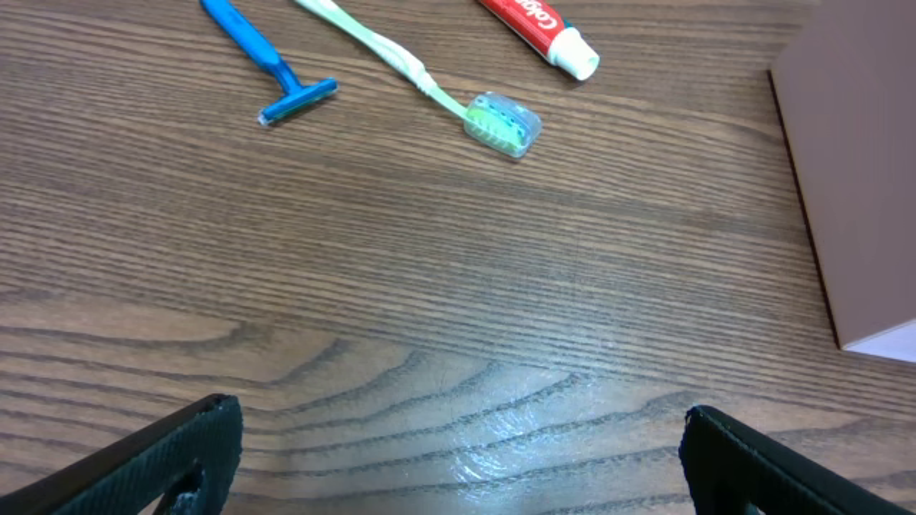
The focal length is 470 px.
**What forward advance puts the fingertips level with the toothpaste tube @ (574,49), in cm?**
21.0 cm

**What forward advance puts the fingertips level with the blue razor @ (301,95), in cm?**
17.0 cm

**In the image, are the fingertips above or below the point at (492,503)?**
Above

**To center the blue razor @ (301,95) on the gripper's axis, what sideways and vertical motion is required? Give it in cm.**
Left by 7.8 cm and up by 4.4 cm

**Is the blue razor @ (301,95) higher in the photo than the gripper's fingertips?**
Yes

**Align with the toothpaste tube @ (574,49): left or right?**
Right

